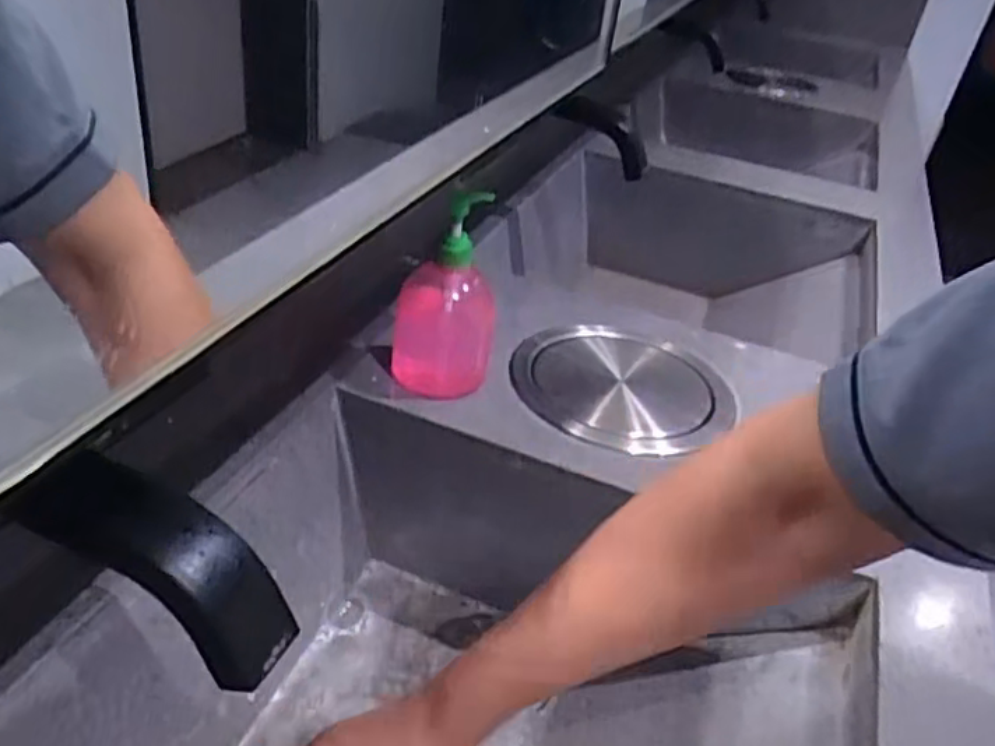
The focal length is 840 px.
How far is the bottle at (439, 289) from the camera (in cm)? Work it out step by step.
Endpoints: (459, 194), (441, 399)
True size ≈ 17.4 cm
Size in pixels = √((459 − 441)² + (399 − 194)²) = 206 px
Depth = focal length × true size / size in pixels = 840 × 17.4 / 206 = 71.0 cm
